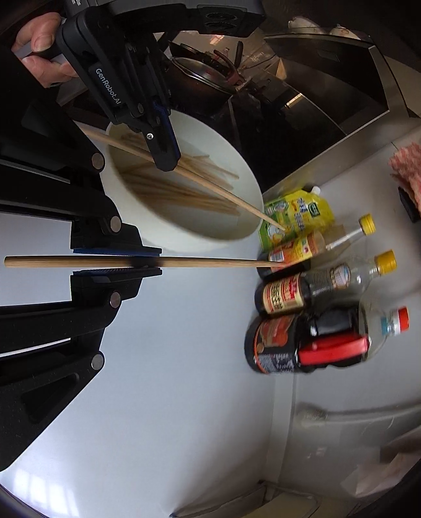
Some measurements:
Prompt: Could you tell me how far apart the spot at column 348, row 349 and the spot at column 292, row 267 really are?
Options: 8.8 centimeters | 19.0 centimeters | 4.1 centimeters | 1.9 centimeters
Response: 19.0 centimeters

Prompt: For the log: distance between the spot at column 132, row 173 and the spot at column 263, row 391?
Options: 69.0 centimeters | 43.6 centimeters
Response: 43.6 centimeters

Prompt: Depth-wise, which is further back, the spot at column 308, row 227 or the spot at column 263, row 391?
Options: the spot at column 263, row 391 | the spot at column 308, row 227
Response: the spot at column 308, row 227

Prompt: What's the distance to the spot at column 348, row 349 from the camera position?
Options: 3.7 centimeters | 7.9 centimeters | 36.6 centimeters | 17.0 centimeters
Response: 17.0 centimeters

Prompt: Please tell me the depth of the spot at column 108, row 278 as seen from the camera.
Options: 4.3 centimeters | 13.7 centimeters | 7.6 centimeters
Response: 7.6 centimeters

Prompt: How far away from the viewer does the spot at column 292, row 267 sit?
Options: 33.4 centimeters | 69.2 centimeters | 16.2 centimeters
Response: 33.4 centimeters

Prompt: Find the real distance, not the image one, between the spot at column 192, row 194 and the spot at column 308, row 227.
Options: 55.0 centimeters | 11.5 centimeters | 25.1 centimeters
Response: 25.1 centimeters

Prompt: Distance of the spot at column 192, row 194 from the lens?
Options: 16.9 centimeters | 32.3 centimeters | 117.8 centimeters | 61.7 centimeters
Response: 32.3 centimeters

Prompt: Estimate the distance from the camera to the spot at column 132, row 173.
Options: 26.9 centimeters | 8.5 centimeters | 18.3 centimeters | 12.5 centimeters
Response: 26.9 centimeters

